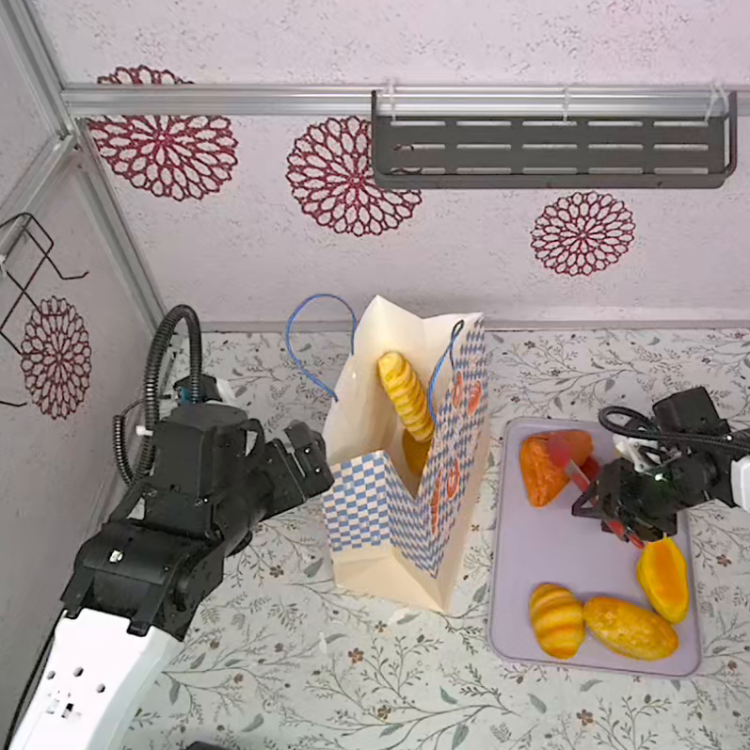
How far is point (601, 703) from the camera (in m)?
0.839
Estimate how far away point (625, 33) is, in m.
0.899
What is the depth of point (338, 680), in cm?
85.3
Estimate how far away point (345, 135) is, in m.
1.007
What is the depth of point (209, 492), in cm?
52.5
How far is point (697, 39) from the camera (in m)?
0.904
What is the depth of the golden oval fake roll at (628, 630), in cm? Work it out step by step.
Physical size ~ 11.7 cm
Edge pixels: (582, 610), (674, 651)
Size in pixels = sqrt((674 - 582)**2 + (651 - 610)**2) = 101 px
Focal length ~ 700 px
Distance = focal length * physical size / size in pixels = 700 * 11.7 / 101 = 81.1 cm
